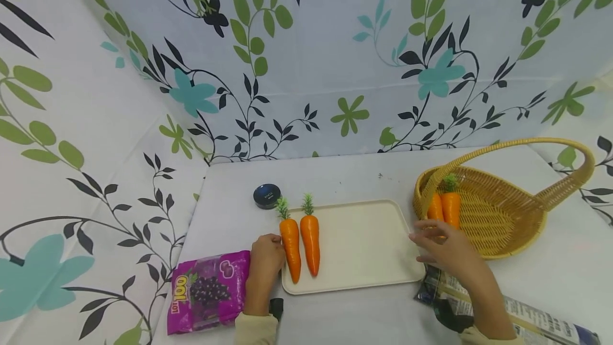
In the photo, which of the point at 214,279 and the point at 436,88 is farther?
the point at 436,88

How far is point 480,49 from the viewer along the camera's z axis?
0.487 metres

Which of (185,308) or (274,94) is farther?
(274,94)

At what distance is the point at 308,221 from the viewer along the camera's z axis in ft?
1.806

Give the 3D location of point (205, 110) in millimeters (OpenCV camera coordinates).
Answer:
(-259, -169, 572)

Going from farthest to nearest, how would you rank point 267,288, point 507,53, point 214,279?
point 507,53 → point 214,279 → point 267,288

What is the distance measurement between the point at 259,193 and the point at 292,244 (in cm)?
17.9

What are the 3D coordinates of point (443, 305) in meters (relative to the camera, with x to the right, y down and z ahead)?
(0.211, 0.235, 0.368)

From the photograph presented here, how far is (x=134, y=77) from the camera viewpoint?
1.497 ft

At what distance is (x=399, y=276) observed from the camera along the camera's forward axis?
0.479 metres

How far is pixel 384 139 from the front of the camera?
69.2cm

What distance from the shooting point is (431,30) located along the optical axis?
458 millimetres

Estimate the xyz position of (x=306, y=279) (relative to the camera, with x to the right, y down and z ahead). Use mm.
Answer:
(-8, 252, 490)

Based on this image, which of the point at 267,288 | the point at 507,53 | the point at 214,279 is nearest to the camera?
the point at 267,288

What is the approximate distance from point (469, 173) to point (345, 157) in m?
0.331

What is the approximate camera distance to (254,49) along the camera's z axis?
18.09 inches

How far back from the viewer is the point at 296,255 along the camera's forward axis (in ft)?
1.655

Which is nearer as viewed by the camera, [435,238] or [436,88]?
[435,238]

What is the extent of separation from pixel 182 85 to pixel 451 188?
2.269 feet

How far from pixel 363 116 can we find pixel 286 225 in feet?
1.216

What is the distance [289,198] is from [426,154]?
1.507ft

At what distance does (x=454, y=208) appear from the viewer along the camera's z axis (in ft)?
1.782

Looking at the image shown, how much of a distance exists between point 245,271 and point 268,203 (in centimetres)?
19.9
